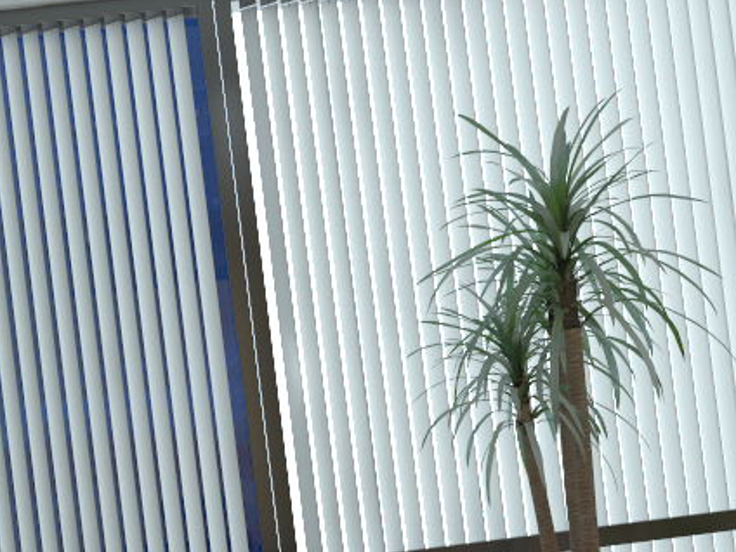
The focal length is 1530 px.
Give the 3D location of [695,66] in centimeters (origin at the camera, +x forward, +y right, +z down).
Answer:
(625, 130, -82)

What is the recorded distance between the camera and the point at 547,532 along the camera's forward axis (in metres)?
5.27

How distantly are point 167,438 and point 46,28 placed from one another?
65.8 inches

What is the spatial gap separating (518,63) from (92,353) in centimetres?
204

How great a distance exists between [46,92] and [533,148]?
1942 mm

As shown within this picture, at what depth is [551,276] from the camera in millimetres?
5159

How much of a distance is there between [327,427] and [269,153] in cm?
110

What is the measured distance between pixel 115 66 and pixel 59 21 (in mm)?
273

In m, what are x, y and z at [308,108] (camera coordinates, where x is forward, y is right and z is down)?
(6.10, -0.24, -0.65)

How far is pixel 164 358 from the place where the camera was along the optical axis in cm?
601

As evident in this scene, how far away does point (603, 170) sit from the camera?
6183 millimetres

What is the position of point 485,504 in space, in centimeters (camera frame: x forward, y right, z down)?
(605, 46, 91)

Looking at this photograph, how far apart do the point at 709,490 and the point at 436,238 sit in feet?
4.86

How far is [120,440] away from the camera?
5918mm

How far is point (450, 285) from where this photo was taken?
20.0 feet

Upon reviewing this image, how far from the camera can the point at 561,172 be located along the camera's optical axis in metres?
5.05

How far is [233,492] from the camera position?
594 cm

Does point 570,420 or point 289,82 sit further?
point 289,82

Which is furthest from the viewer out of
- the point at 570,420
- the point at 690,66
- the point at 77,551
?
the point at 690,66

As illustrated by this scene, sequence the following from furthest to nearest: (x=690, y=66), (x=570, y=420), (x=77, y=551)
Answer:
(x=690, y=66)
(x=77, y=551)
(x=570, y=420)

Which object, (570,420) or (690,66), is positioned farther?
(690,66)

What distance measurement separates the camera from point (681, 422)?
6152 mm

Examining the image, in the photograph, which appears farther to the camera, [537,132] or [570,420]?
[537,132]
